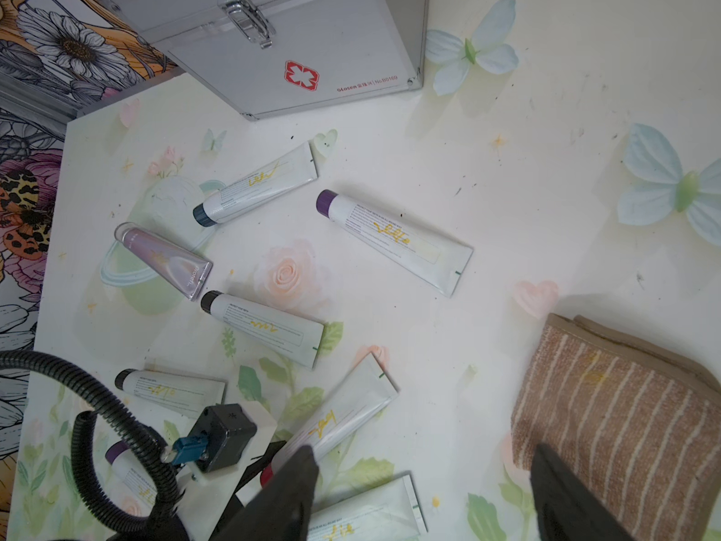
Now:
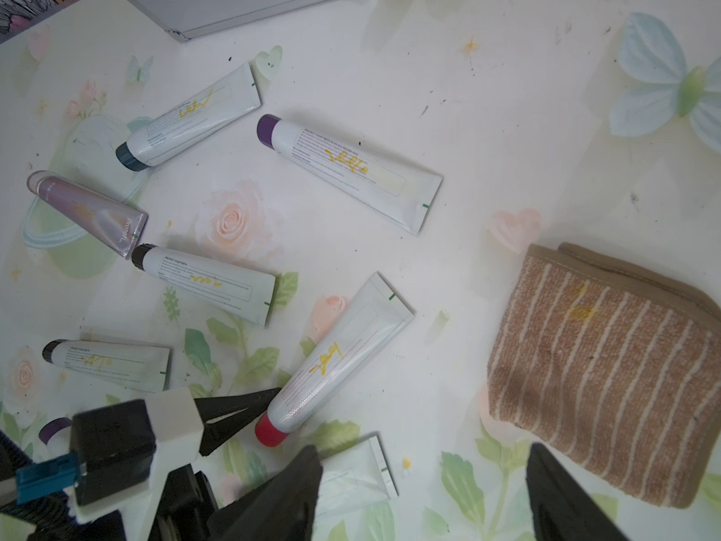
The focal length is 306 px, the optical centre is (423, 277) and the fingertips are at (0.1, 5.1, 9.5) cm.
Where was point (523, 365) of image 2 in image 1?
[543, 420]
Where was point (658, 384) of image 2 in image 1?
[663, 444]
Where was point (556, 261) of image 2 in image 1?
[572, 333]
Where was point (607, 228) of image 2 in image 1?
[616, 302]
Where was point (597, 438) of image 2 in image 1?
[609, 490]
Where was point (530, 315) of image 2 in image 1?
[549, 376]
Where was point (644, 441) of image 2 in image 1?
[652, 495]
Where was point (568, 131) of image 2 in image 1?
[581, 217]
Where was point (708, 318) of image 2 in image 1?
[705, 389]
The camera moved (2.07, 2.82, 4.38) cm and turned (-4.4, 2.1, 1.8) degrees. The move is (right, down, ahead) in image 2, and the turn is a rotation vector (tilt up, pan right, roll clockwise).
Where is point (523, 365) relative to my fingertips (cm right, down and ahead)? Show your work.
Match in image 1: (543, 420)
Lens distortion: small, but non-square pixels can throw off triangulation
Depth ≈ 22.1 cm
Right of the camera ≈ 7.2 cm
Down from the camera ≈ 5.9 cm
From the fingertips = (right, down, depth) − fingertips = (7.2, 5.9, 22.1) − (0.1, 5.1, 9.5) = (7.1, 0.8, 12.6) cm
Would closing now pinch that exact spot? no
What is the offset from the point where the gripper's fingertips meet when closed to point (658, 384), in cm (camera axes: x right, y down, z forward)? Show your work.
Match in image 1: (663, 444)
Lens distortion: small, but non-square pixels can throw off triangulation
Depth ≈ 19.6 cm
Right of the camera ≈ 15.1 cm
Down from the camera ≈ 6.3 cm
From the fingertips = (right, down, depth) − fingertips = (15.1, 6.3, 19.6) − (0.1, 5.1, 9.5) = (15.0, 1.2, 10.1) cm
Would closing now pinch that exact spot? no
